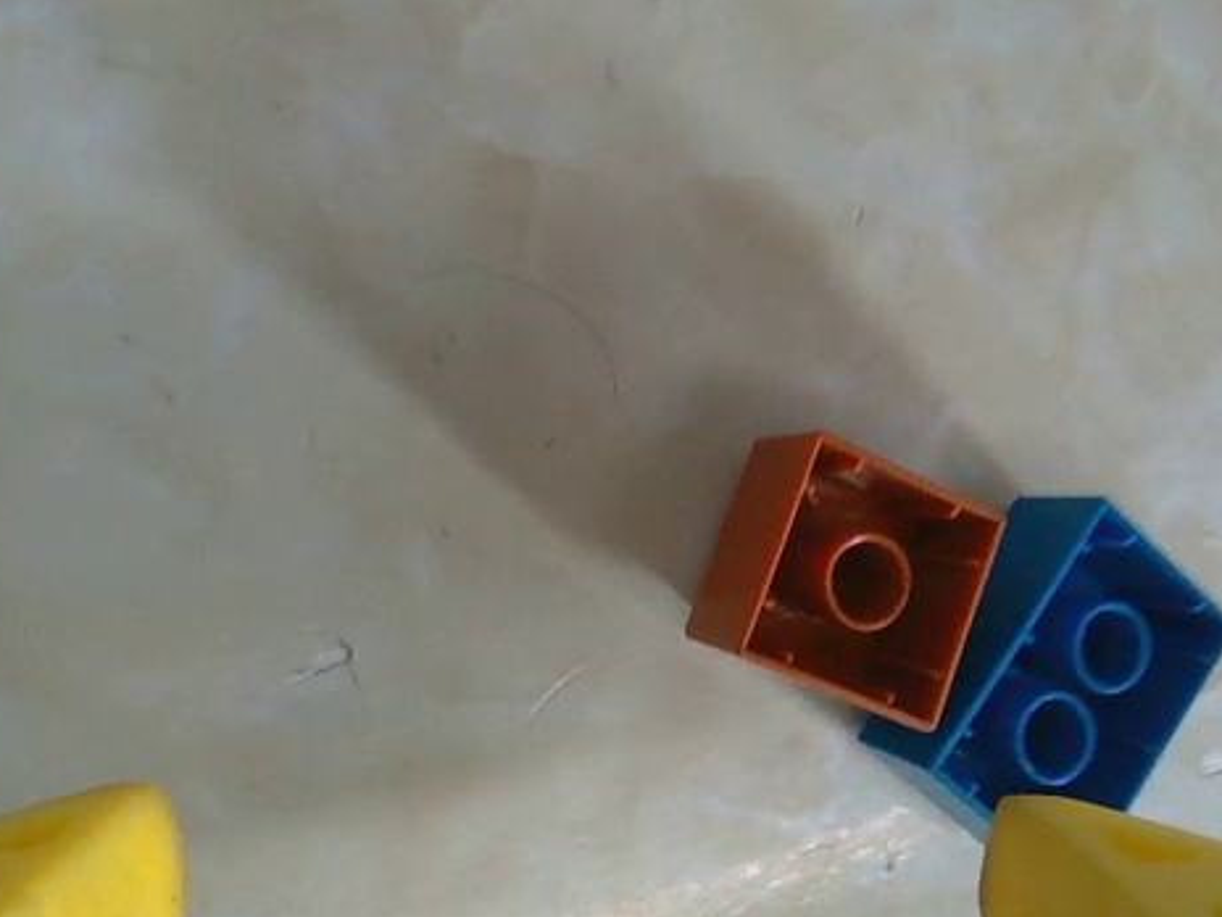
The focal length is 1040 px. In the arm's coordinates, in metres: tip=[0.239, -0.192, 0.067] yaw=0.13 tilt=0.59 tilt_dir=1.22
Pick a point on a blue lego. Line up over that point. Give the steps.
Blue lego: at (1067, 665)
Going straight down, the gripper lands at: (467, 731)
Gap right in the image: about 0.082 m
Gap up in the image: about 0.010 m
Image right, in the arm's axes = (cos(yaw), sin(yaw)) = (cos(0.13), sin(0.13)) = (0.992, 0.130)
Image up, in the arm's axes = (-sin(yaw), cos(yaw)) = (-0.130, 0.992)
Move = gap right * image right + gap up * image up = 0.082 * (0.992, 0.130) + 0.010 * (-0.130, 0.992) = (0.080, 0.021) m
New position = tip + move = (0.239, -0.192) + (0.080, 0.021) = (0.319, -0.171) m
Distance to move = sqrt(0.080^2 + 0.021^2) = 0.083 m
Already lined up (within 0.02 m)? 0.083 >= 0.02, so no
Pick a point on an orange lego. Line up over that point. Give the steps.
Orange lego: at (851, 581)
Going straight down, the gripper lands at: (467, 731)
Gap right in the image: about 0.051 m
Gap up in the image: about 0.022 m
Image right, in the arm's axes = (cos(yaw), sin(yaw)) = (cos(0.13), sin(0.13)) = (0.992, 0.130)
Image up, in the arm's axes = (-sin(yaw), cos(yaw)) = (-0.130, 0.992)
Move = gap right * image right + gap up * image up = 0.051 * (0.992, 0.130) + 0.022 * (-0.130, 0.992) = (0.048, 0.028) m
New position = tip + move = (0.239, -0.192) + (0.048, 0.028) = (0.287, -0.164) m
Distance to move = sqrt(0.048^2 + 0.028^2) = 0.056 m
Already lined up (within 0.02 m)? 0.056 >= 0.02, so no
